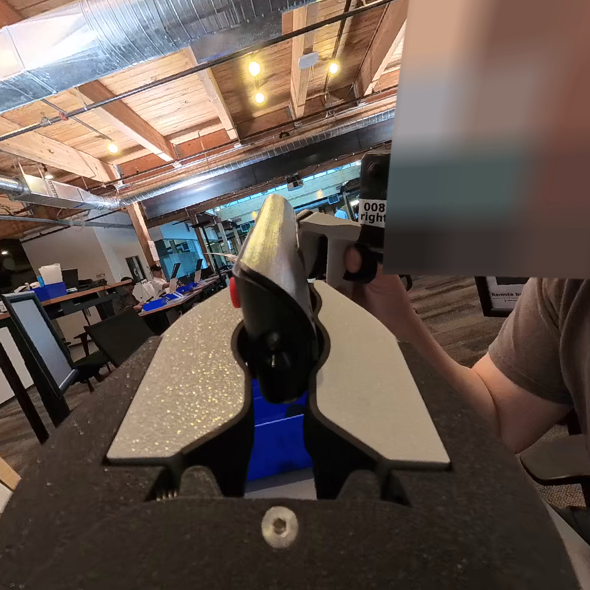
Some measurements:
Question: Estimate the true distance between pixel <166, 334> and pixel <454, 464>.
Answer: 79mm

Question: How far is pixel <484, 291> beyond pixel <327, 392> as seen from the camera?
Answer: 792mm

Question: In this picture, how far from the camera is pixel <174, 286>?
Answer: 4882mm

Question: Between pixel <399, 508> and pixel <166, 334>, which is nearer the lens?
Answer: pixel <399, 508>

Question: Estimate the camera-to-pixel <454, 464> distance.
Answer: 63mm

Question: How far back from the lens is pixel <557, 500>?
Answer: 1117mm

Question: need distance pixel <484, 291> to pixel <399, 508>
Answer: 950mm

